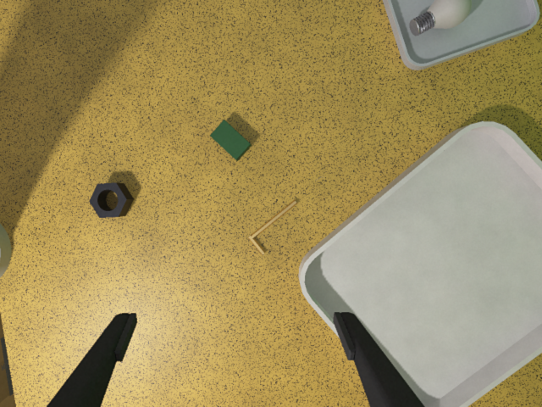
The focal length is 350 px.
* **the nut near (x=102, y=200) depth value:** 38.8 centimetres
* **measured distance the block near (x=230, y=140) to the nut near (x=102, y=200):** 16.4 centimetres
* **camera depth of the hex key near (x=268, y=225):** 38.9 centimetres
